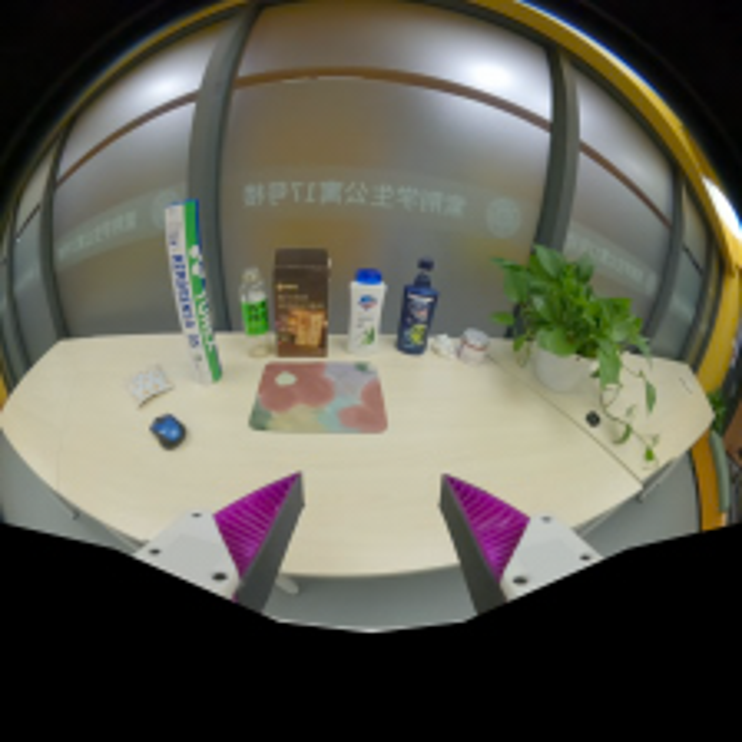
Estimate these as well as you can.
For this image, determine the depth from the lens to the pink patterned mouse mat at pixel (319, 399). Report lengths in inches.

22.3 in

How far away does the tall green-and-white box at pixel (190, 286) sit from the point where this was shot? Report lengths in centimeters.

43.0 cm

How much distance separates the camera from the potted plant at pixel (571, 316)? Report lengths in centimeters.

54.6 cm

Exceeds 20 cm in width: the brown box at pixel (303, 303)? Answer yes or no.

no

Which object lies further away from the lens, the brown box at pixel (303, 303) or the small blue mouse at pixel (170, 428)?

the brown box

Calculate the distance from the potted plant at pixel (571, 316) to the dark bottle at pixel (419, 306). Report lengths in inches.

14.5 in

